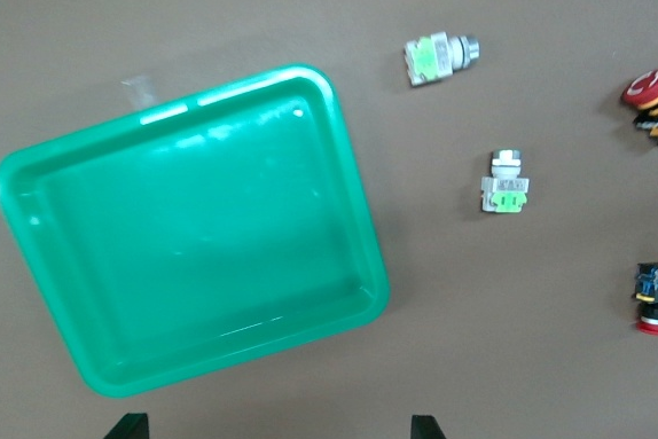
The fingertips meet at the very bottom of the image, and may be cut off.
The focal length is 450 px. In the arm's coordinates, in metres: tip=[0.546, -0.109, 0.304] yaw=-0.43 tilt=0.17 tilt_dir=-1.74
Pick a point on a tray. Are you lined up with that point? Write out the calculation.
Tray: at (195, 234)
Spot straight below the gripper: (286, 242)
Gap right in the picture ≈ -0.092 m
Gap up in the picture ≈ 0.012 m
Picture right, in the arm's axes = (cos(yaw), sin(yaw)) = (cos(-0.43), sin(-0.43)) = (0.909, -0.417)
Picture up, in the arm's axes = (-sin(yaw), cos(yaw)) = (0.417, 0.909)
Move = gap right × picture right + gap up × picture up = -0.092 × (0.909, -0.417) + 0.012 × (0.417, 0.909) = (-0.079, 0.049) m
Target = tip + move = (0.546, -0.109) + (-0.079, 0.049) = (0.467, -0.060) m
Distance to move = √((-0.079)² + 0.049²) = 0.093 m
Lined up (within 0.02 m)? 0.093 ≥ 0.02, so no
